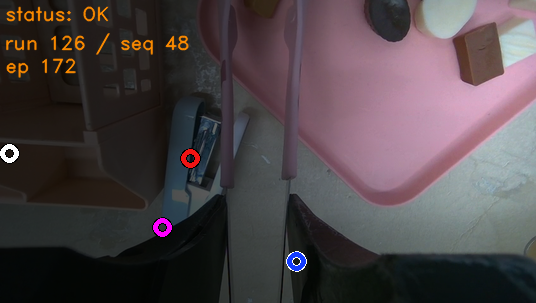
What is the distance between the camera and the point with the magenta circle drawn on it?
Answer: About 24.0 cm.
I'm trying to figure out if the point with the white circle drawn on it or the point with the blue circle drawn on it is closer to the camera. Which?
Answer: The point with the blue circle drawn on it.
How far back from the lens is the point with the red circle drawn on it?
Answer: About 19.2 cm.
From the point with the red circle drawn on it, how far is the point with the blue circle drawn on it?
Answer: About 12.1 cm.
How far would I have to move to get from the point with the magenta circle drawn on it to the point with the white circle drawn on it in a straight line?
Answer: About 11.8 cm.
